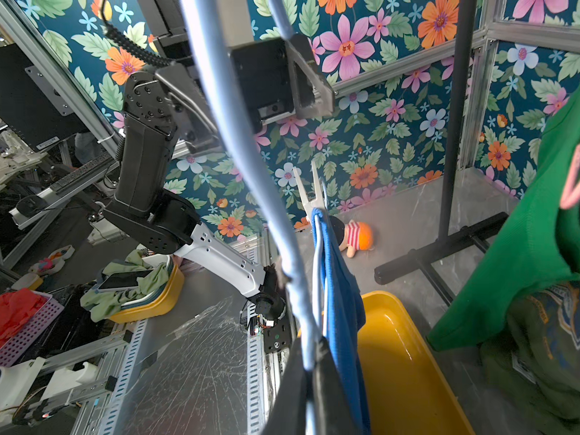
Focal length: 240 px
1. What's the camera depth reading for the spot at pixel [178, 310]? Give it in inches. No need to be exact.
Relative to the camera, the spot at pixel [178, 310] sits at a depth of 32 inches.
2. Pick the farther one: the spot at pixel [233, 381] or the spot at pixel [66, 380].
Looking at the spot at pixel [233, 381] and the spot at pixel [66, 380], the one further back is the spot at pixel [66, 380].
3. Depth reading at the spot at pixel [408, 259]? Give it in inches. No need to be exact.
In camera coordinates, the spot at pixel [408, 259] has a depth of 25 inches.
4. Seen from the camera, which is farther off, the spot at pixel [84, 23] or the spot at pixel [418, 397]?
Comparing the spot at pixel [418, 397] and the spot at pixel [84, 23], the more distant object is the spot at pixel [84, 23].
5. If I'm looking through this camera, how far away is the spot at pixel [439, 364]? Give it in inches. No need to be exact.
The spot at pixel [439, 364] appears at a camera distance of 19 inches.
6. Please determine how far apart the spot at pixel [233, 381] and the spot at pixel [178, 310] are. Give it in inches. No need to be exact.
Straight-line distance, the spot at pixel [233, 381] to the spot at pixel [178, 310]: 13 inches.
